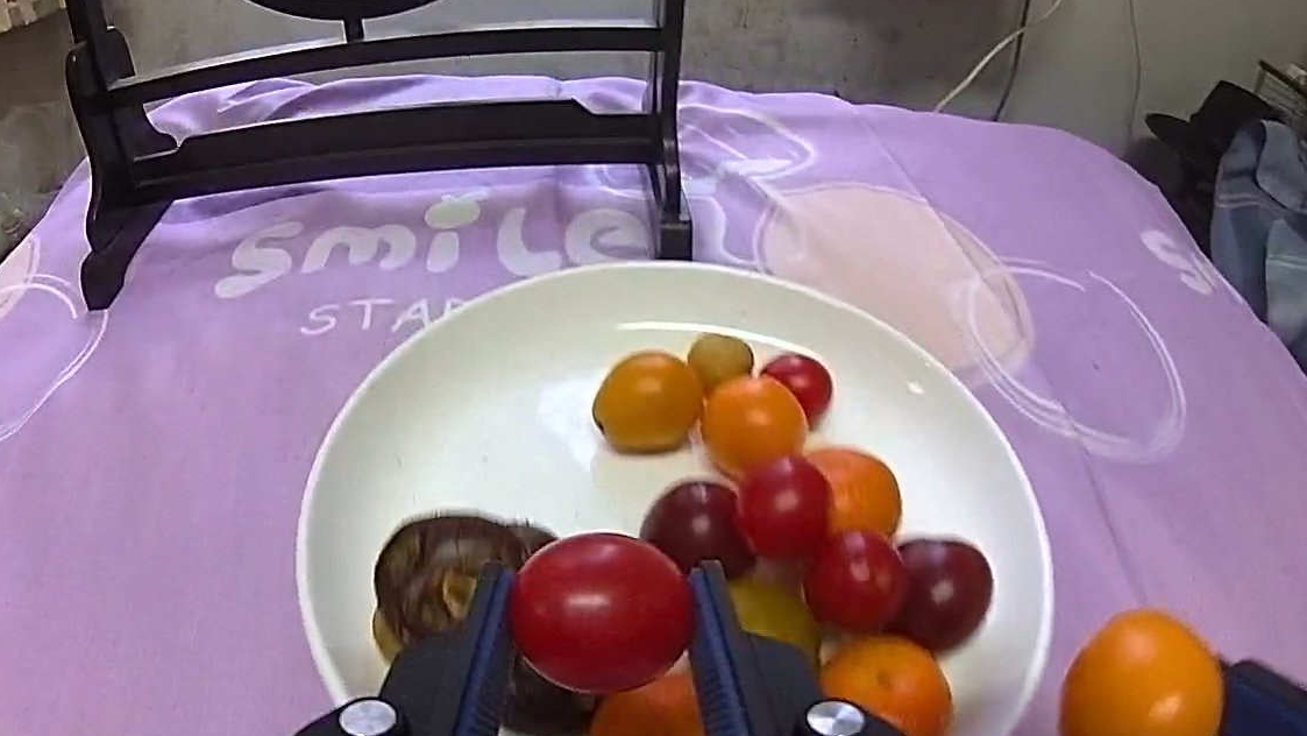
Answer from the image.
> Tell me if the red tomato seen at 598,611 is wider than 1cm.
A: No
B: Yes
B
> farther from camera: the small round yellow-brown fruit seen at 722,360 or the red tomato seen at 598,611?
A: the small round yellow-brown fruit
B: the red tomato
A
